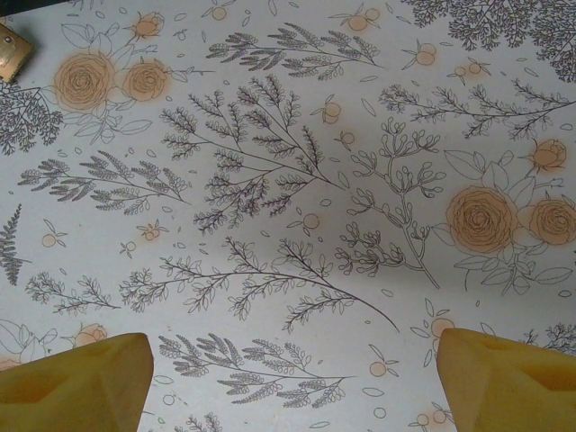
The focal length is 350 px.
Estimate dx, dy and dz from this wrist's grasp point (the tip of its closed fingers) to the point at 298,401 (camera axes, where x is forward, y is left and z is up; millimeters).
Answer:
(99, -3, -67)

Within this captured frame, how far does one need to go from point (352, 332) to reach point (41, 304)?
0.603 ft

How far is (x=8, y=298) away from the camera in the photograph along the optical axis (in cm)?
20.9

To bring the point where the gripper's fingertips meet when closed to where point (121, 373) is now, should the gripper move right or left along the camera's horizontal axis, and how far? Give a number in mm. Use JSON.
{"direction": "left", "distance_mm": 40}

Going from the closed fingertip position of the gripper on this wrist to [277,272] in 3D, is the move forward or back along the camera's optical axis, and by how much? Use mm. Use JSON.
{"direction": "forward", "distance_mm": 109}

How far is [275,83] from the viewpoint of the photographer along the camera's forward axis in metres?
0.219

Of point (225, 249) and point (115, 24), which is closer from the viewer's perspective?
point (225, 249)

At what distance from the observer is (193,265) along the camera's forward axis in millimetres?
206

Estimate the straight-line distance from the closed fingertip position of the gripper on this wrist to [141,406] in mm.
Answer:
42

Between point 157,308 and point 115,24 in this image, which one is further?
point 115,24

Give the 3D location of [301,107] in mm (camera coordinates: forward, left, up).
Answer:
(215, -7, 66)

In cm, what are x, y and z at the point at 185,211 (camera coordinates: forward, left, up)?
(21.0, 6.3, 0.2)

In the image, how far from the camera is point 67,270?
0.209m

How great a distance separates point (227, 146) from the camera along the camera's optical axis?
215mm

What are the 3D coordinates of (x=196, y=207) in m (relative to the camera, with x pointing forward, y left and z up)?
(0.210, 0.056, 0.005)

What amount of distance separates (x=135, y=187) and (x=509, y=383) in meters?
0.207

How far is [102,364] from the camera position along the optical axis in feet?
0.240

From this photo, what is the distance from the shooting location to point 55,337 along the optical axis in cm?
20.4

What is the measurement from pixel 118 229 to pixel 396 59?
0.655ft

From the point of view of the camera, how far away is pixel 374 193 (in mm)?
206

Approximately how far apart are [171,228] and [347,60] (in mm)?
149

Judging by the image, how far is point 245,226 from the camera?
20.7cm

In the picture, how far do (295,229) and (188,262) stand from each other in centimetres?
6.6

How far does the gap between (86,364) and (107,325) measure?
148 millimetres
